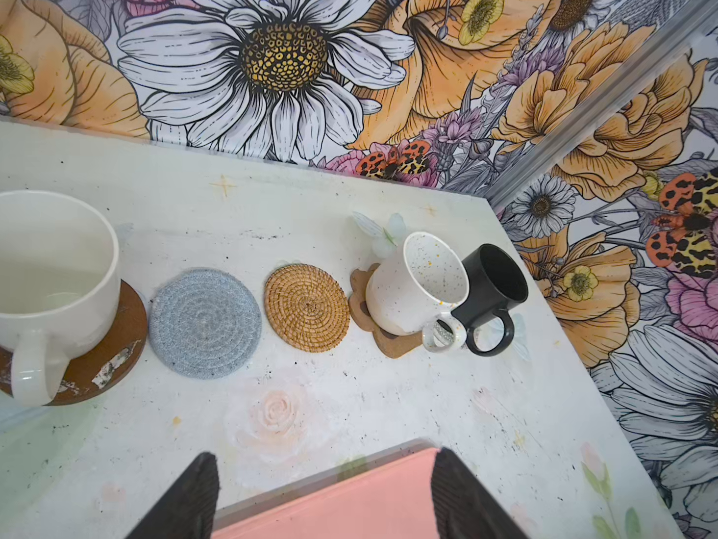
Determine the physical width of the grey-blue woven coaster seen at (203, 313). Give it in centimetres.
10.4 centimetres

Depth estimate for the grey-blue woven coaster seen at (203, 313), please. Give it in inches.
12.8 inches

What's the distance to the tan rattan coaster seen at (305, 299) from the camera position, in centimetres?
38.7 centimetres

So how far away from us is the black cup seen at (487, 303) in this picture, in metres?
0.405 metres

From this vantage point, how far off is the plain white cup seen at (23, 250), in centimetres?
22.5 centimetres

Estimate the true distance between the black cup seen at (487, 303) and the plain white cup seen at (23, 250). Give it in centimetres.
44.4 centimetres

